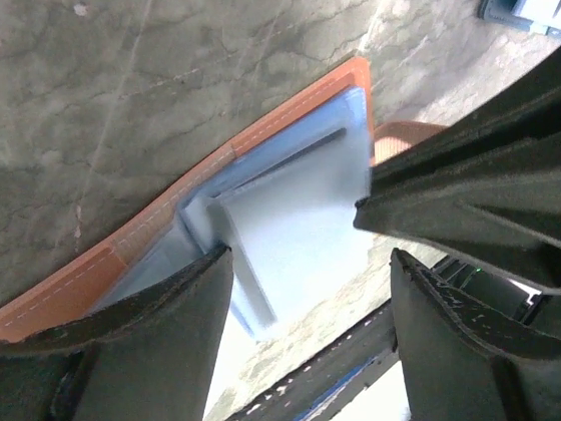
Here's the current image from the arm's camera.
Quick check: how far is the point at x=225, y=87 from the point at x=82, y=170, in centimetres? Around 4.2 centimetres
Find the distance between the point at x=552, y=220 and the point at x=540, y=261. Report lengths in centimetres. Around 2.2 centimetres
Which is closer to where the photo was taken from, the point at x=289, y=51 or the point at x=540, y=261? The point at x=289, y=51
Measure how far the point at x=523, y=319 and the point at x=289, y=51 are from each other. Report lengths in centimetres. Around 35.1 centimetres
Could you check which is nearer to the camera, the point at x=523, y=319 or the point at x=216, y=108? The point at x=216, y=108
